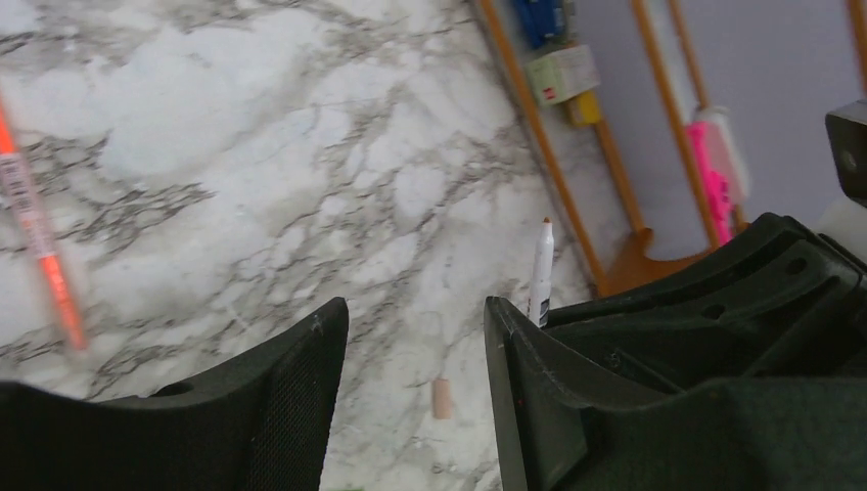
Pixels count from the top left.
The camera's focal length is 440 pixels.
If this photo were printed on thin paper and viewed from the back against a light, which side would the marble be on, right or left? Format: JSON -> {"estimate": "right"}
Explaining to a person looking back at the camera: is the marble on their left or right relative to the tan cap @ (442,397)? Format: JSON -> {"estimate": "right"}
